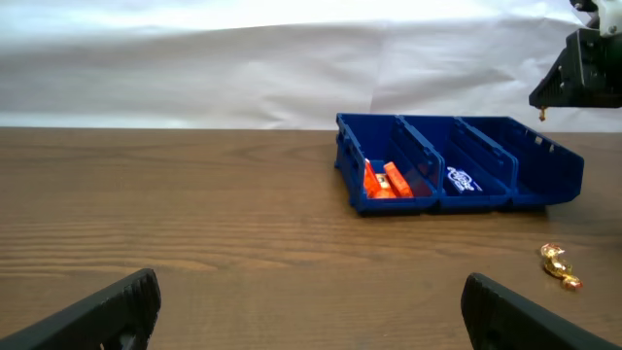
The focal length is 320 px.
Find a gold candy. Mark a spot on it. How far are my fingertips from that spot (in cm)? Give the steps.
Where the fingertips would meet: at (305, 292), depth ≈ 9.6 cm
Gold candy: at (560, 263), depth ≈ 33.5 cm
Forward = object depth − fingertip depth = 33.5 − 9.6 = 23.9 cm
Right of the fingertips ≈ 27.5 cm
Down from the fingertips ≈ 5.9 cm
Straight-line distance = √(forward² + right² + down²) = √(23.9² + 27.5² + 5.9²) = 36.9 cm
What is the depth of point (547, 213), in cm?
43.5
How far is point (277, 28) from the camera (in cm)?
52.8
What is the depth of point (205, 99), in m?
0.583
